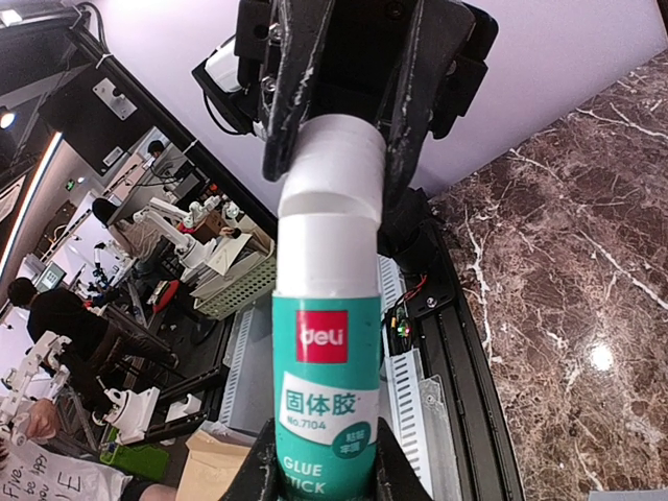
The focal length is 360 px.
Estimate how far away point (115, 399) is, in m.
0.697
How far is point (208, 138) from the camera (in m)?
0.639
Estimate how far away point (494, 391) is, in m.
0.331
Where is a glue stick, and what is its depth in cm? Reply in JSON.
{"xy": [330, 209], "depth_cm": 6.9}
